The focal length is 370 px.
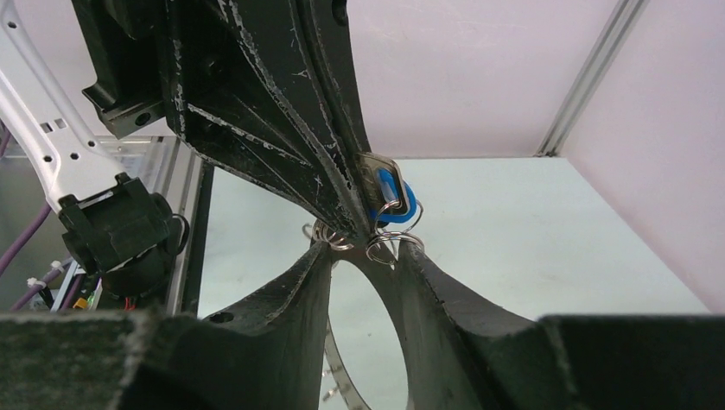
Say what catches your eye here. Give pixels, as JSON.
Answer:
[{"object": "small split rings", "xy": [390, 246]}]

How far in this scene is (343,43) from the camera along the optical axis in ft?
0.38

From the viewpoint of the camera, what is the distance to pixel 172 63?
108 millimetres

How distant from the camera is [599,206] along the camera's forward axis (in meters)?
0.68

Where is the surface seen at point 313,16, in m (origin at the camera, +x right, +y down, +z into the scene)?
(-0.014, -0.053, 0.104)

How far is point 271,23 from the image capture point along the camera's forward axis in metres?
0.10

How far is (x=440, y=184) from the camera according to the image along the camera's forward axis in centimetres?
66.7

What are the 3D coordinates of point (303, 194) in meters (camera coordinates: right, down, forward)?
(-0.022, -0.004, 0.142)

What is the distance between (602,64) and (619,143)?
15.6cm

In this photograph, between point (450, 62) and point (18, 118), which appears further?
point (450, 62)

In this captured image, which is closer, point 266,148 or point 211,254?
point 266,148

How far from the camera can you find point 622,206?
2.200 feet

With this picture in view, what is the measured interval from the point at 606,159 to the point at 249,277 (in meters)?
0.68

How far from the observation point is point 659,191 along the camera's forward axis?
604 millimetres

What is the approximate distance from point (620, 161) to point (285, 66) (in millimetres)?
756

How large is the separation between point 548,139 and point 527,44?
9.59 inches

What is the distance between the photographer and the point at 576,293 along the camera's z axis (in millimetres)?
525

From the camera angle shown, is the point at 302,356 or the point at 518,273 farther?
the point at 518,273
